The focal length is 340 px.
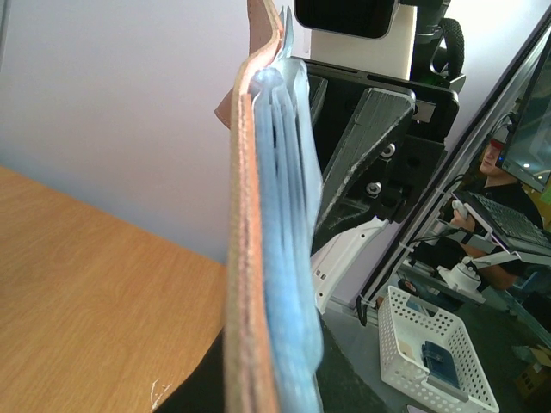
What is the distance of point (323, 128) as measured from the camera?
0.171 meters

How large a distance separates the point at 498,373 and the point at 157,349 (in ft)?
8.905

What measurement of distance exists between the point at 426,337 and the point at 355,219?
0.874 metres

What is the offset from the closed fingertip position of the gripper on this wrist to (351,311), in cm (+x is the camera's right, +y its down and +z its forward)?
(20.3, 24.3, 77.3)

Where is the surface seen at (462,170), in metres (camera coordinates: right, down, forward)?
(0.415, -0.073, 0.730)

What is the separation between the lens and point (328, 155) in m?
0.178

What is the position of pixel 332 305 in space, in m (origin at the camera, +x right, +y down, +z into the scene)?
(0.153, 0.260, 0.857)

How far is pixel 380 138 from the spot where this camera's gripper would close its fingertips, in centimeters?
8.1

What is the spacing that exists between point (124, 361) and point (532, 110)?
75.4 centimetres

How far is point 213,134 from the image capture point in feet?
2.463

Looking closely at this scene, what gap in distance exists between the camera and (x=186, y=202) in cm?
80.9

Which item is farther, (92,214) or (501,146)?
(92,214)

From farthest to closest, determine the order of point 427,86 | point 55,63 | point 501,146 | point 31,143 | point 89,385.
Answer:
point 31,143 → point 55,63 → point 501,146 → point 89,385 → point 427,86

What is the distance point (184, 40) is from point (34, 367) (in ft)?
2.019

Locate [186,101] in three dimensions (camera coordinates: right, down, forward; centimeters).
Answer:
(-18.7, -22.3, 72.8)

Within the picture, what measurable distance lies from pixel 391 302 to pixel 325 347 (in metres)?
0.844

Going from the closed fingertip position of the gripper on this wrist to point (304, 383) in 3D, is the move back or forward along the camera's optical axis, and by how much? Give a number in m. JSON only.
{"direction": "back", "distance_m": 0.038}

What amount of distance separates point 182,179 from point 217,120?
162 mm

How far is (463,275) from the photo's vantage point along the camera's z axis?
1.326m

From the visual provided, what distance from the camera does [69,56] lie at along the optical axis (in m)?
0.706

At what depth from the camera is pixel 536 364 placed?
237.2 centimetres

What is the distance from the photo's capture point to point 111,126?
2.471 feet

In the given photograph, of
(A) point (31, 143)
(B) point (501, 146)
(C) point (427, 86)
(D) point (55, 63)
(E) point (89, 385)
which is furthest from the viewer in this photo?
(A) point (31, 143)

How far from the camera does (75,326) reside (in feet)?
1.633

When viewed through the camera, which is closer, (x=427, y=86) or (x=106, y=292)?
(x=427, y=86)

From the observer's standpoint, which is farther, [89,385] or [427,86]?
[89,385]

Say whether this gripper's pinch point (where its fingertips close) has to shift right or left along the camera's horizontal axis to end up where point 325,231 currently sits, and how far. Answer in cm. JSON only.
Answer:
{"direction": "right", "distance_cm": 1.9}
